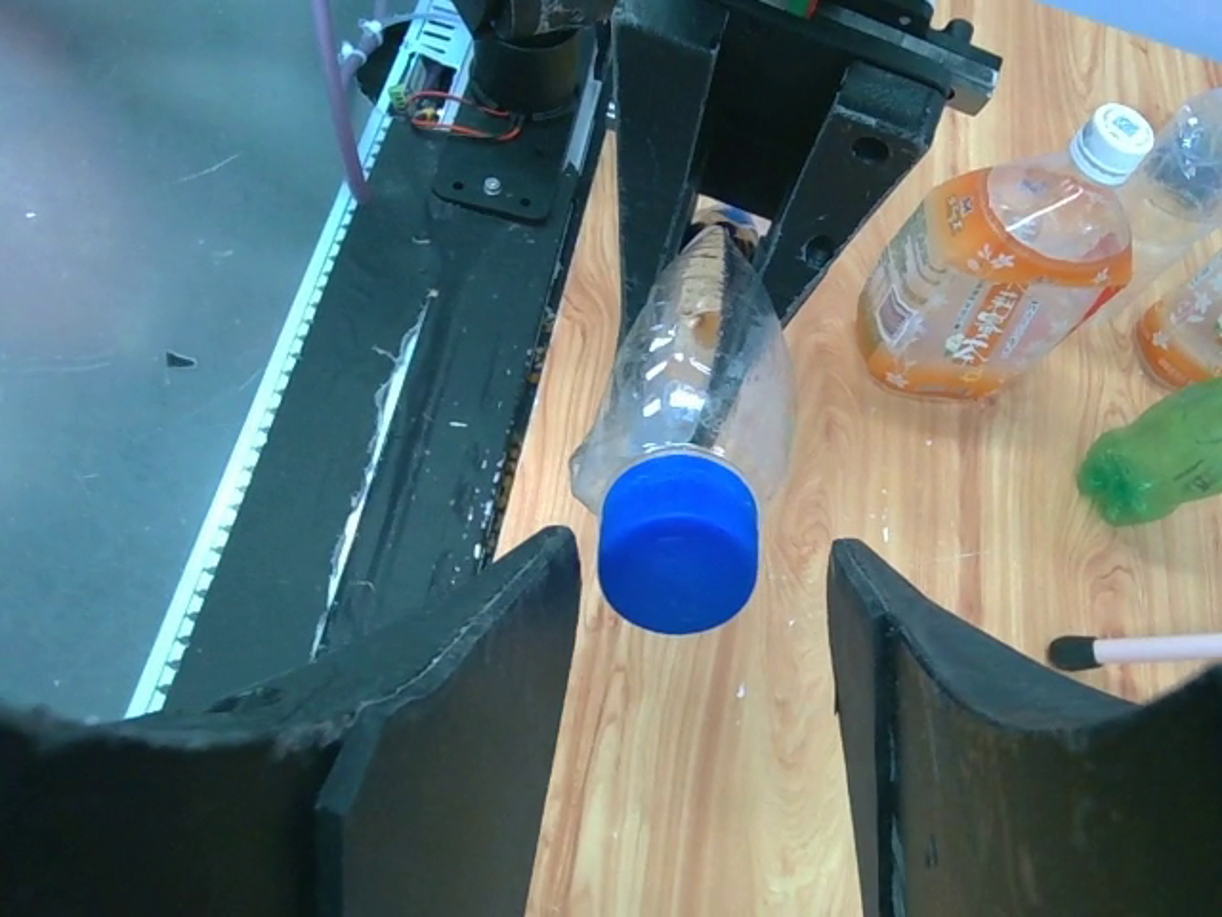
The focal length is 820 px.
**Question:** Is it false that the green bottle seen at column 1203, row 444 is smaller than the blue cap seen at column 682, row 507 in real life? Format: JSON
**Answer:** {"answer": "yes"}

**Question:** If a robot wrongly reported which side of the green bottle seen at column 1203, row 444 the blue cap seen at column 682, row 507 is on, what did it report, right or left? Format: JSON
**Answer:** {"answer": "right"}

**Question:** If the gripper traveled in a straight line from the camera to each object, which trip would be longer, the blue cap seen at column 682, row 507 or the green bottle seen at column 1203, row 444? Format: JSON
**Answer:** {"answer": "the green bottle"}

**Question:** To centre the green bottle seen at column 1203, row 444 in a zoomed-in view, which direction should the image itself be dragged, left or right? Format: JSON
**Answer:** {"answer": "left"}

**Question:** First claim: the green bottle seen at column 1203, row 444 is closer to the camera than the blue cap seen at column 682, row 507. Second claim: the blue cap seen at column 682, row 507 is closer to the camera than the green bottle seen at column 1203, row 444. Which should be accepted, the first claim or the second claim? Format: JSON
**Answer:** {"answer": "the second claim"}

